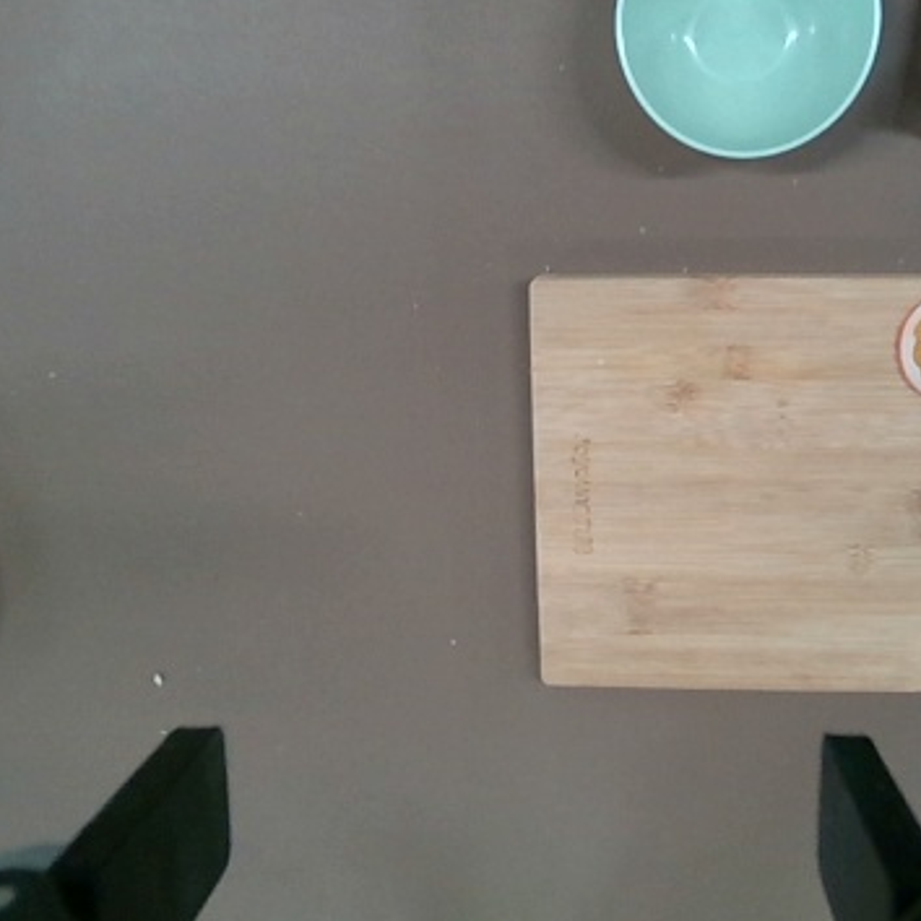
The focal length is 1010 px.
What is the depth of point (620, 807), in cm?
62.2
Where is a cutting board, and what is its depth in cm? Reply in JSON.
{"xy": [758, 511], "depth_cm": 55.7}
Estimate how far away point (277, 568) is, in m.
0.597
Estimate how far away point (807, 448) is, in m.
0.546
